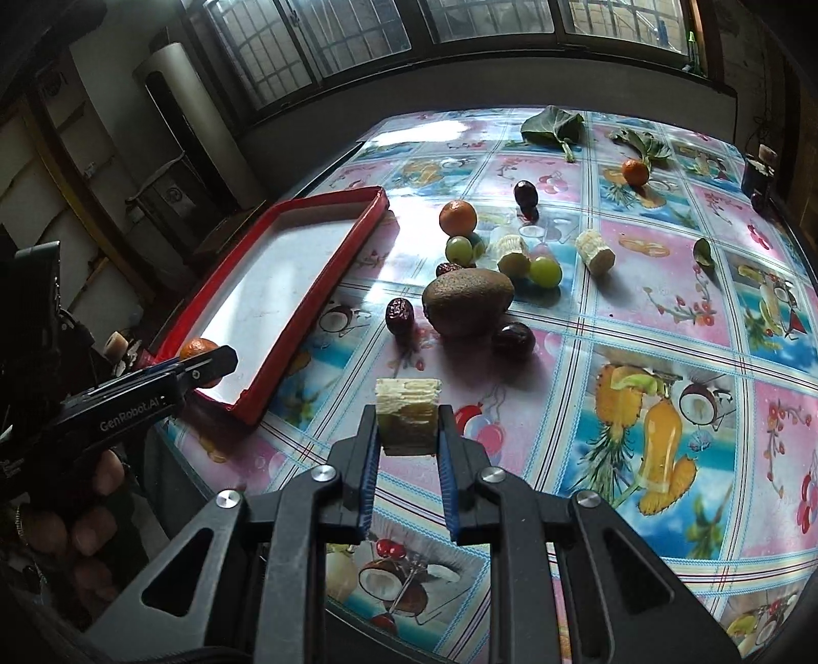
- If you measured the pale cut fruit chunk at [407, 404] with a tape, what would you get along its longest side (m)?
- ~0.028m.
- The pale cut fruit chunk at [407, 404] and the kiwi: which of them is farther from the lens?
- The kiwi.
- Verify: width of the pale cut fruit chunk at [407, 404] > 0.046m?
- No.
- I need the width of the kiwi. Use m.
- ~0.061m.
